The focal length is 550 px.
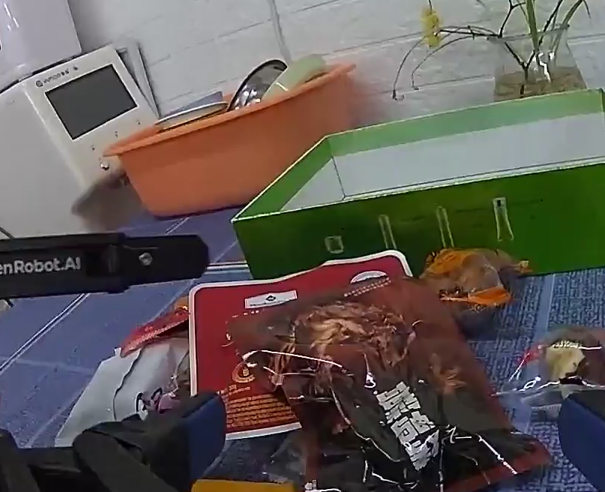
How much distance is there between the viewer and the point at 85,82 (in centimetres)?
88.0

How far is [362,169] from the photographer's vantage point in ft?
1.832

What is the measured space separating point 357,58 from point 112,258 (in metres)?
0.652

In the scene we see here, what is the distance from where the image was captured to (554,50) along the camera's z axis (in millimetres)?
537

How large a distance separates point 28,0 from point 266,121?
563mm

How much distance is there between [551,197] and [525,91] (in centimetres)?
32.6

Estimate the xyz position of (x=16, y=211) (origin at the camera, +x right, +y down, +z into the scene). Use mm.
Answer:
(-545, -67, 957)

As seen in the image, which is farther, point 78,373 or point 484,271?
point 78,373

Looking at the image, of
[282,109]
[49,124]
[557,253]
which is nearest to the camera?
[557,253]

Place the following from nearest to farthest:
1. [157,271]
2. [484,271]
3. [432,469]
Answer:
[432,469]
[157,271]
[484,271]

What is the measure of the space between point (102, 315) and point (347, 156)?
0.945ft

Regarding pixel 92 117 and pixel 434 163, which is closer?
pixel 434 163

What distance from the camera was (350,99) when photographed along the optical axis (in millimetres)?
815

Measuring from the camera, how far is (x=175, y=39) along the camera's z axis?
35.86 inches

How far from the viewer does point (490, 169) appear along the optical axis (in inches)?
20.05

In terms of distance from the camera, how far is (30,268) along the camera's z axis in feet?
0.620

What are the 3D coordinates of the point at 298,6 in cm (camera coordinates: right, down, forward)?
(-1.5, -35.5, 78.1)

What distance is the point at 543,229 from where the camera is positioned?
0.310 metres

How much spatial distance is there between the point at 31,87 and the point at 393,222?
2.346 ft

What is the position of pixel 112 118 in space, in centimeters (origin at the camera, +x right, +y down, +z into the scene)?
(-33.1, -21.5, 90.5)

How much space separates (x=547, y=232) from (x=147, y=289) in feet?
1.240

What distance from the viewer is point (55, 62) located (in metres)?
0.873
